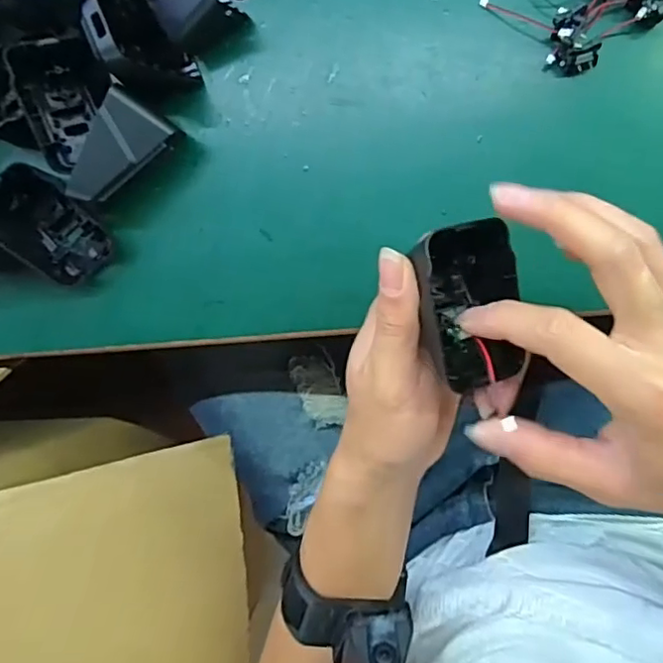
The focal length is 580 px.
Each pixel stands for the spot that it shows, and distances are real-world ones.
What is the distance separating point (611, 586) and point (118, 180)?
0.386m

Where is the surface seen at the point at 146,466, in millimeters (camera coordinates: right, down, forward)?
(-113, 79, 415)

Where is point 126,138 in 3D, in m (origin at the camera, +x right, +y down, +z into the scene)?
(-0.112, -0.109, 0.327)

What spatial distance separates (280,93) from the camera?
0.347m

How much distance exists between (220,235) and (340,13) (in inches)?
6.21

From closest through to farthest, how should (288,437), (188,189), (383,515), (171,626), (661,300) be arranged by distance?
(661,300) → (383,515) → (188,189) → (171,626) → (288,437)

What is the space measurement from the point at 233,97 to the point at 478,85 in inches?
6.01

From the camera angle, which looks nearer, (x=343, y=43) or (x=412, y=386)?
(x=412, y=386)

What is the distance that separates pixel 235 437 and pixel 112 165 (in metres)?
0.245

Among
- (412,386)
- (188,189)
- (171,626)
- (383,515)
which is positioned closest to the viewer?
(412,386)

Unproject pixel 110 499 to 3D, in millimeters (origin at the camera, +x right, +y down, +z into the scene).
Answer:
(-128, 95, 400)

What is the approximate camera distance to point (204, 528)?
43.3cm

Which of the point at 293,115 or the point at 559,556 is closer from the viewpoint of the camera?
the point at 293,115

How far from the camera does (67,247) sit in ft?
1.235

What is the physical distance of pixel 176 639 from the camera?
1.378 feet

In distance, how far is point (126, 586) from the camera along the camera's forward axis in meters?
0.406

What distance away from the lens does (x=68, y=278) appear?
0.369 m

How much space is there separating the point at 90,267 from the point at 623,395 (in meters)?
0.308

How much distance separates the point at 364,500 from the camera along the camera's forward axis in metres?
0.308

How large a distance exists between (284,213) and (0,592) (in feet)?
0.802

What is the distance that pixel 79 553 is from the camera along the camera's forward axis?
1.281ft

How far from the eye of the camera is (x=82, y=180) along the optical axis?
0.332 metres

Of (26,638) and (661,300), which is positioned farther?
(26,638)
